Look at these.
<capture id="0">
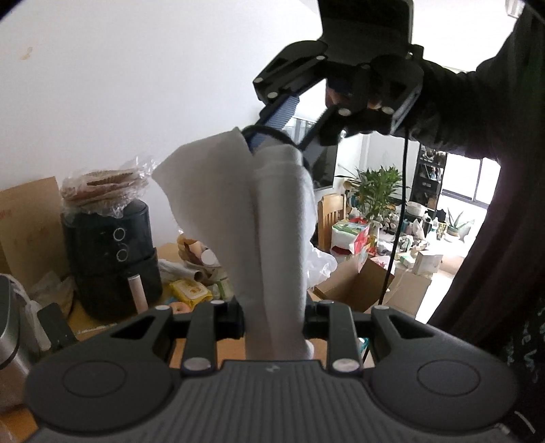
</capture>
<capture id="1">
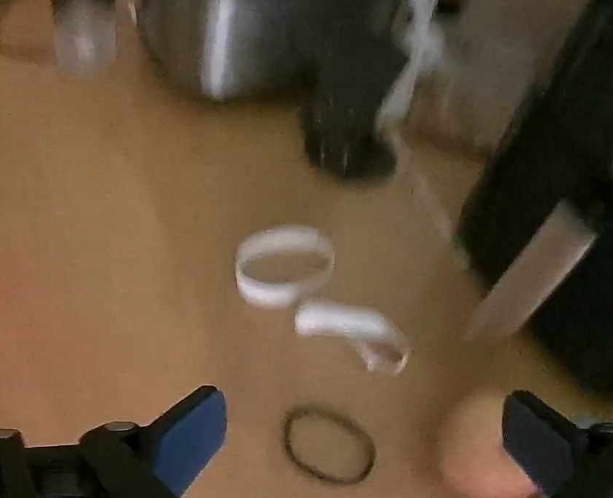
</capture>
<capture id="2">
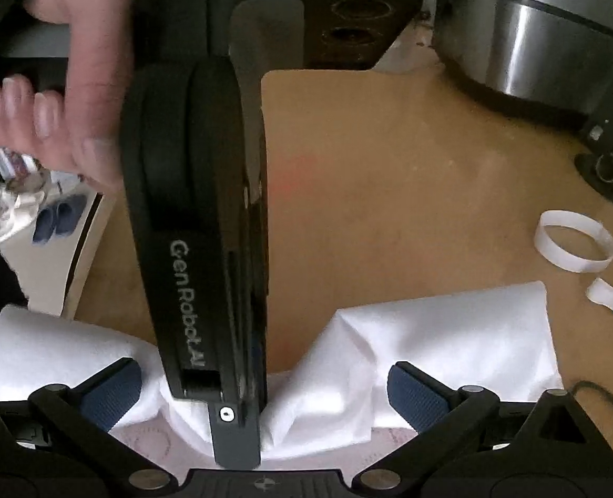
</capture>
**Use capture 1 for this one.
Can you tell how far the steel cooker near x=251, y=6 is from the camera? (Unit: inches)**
17.7 inches.

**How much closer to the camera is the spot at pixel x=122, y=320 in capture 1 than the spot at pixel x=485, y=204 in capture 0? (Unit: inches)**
88.6 inches.

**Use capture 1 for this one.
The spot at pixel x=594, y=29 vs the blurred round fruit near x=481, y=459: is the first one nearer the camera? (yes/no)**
No.

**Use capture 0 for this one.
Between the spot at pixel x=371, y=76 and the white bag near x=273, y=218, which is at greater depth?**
The spot at pixel x=371, y=76.

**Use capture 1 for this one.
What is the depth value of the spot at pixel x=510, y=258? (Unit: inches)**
17.3 inches.

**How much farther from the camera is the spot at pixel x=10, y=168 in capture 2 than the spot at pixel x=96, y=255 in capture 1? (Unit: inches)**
40.9 inches.

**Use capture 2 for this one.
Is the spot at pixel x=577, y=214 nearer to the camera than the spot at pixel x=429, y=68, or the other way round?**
The spot at pixel x=577, y=214.

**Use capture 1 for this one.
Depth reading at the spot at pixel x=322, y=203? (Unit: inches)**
19.6 inches.

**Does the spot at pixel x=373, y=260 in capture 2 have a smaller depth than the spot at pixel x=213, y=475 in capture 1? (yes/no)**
Yes.

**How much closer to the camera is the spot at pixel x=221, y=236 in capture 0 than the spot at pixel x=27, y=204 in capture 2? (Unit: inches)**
49.7 inches.

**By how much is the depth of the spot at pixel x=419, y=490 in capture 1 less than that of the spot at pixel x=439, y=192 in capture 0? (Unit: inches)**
90.1 inches.

